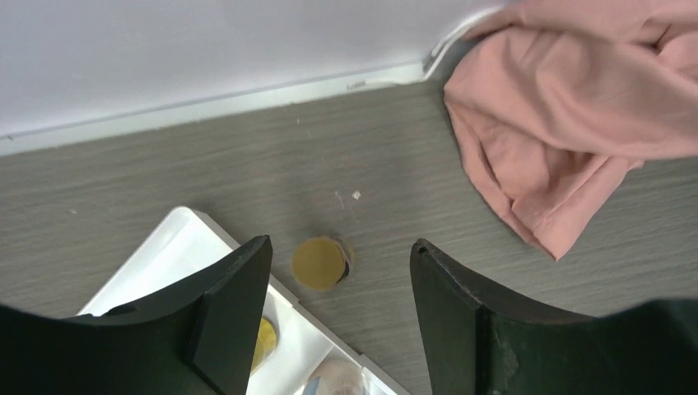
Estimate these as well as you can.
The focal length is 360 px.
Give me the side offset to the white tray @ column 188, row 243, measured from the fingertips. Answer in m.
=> Left: 0.148 m.
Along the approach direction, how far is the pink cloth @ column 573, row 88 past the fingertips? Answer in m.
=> 0.167 m.
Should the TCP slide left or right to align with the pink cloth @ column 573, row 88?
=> Right.
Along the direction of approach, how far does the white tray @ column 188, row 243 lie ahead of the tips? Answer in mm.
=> 109 mm.
